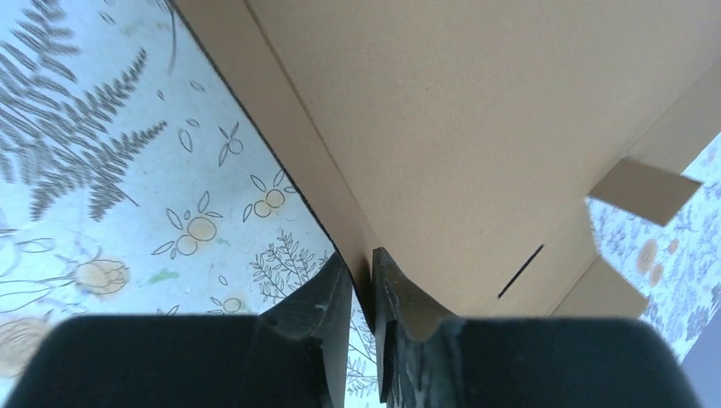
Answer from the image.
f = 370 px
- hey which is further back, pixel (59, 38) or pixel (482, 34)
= pixel (482, 34)
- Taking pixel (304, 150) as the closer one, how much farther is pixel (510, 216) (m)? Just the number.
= 0.080
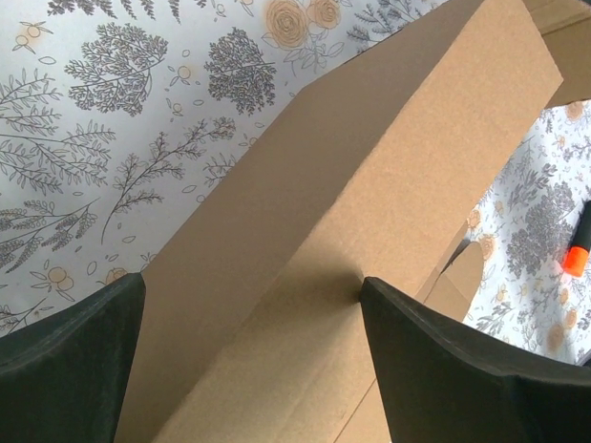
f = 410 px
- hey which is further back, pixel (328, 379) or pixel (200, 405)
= pixel (328, 379)
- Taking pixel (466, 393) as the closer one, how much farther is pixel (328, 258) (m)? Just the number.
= 0.069
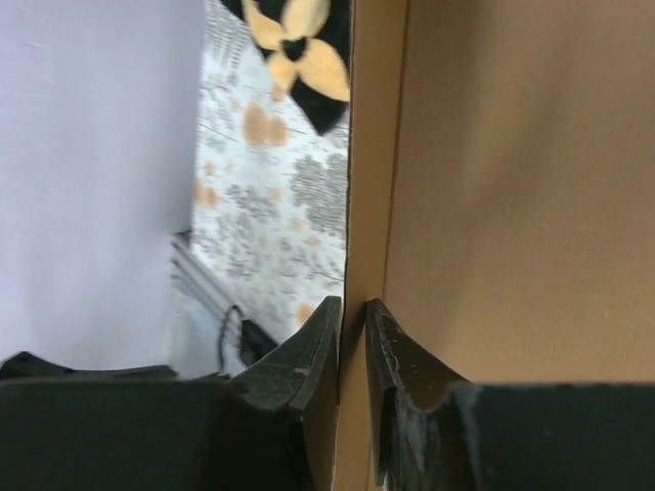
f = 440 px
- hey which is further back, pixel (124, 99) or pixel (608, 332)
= pixel (124, 99)
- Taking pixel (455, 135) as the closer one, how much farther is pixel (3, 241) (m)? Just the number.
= 0.382
